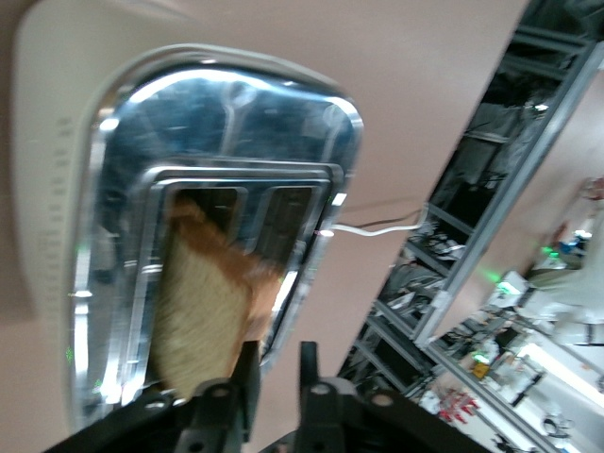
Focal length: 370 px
- Horizontal alignment with the bread at x=203, y=317 requires moving which way, left or right? Reply in plain English.
- It's left for the bread at x=203, y=317.
- how far till the fingertips are even with the bread at x=203, y=317
Reply in plain English.
- Close to 13 mm.
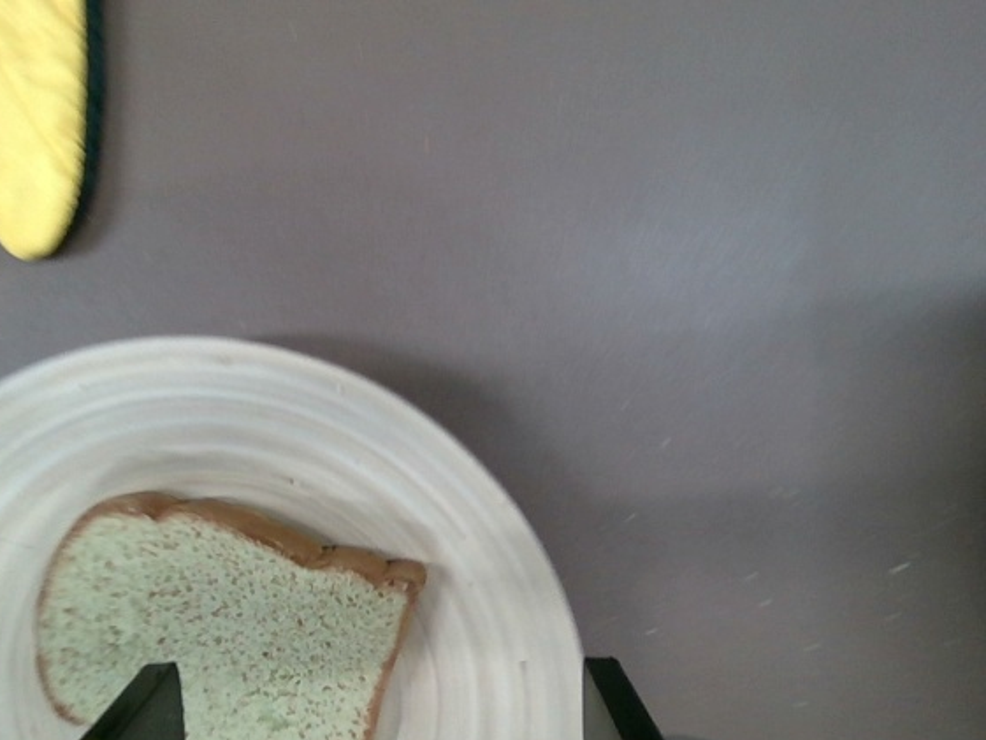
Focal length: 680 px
- Horizontal alignment with the bread at x=232, y=633 requires moving which way, left or right? Reply in plain English.
- It's left for the bread at x=232, y=633.
- how far till the fingertips are even with the bread at x=232, y=633
Reply in plain English.
- Close to 104 mm.
